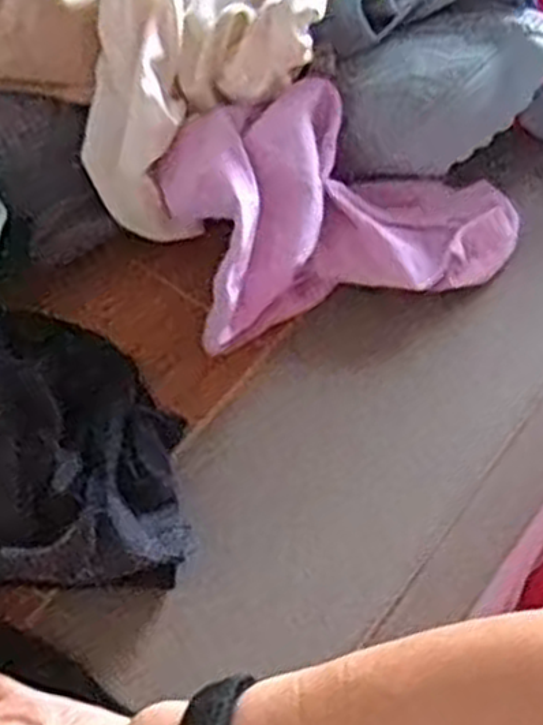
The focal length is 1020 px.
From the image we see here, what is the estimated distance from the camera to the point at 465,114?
1.949 feet

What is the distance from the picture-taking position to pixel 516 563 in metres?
0.523

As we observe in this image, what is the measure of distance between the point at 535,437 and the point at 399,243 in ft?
0.437

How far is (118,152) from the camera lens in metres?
0.578

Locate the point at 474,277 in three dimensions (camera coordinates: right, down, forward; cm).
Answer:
(11.8, -4.9, 59.3)

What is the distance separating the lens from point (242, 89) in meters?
0.580

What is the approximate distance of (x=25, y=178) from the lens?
1.908ft

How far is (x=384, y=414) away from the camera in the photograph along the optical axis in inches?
22.11

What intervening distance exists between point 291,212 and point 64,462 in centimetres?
18.3

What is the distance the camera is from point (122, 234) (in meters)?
0.592

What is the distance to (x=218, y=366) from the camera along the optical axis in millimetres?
572

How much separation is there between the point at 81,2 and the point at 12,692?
1.175ft

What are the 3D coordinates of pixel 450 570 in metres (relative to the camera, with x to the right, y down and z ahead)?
(0.092, 0.106, 0.509)

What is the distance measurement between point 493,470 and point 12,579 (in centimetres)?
25.4

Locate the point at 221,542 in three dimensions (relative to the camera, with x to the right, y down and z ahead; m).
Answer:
(-0.025, 0.091, 0.509)

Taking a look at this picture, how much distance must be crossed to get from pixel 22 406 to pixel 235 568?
0.131 metres

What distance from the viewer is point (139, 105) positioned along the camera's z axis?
56.4 centimetres

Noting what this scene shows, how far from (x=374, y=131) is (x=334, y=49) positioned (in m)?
0.060
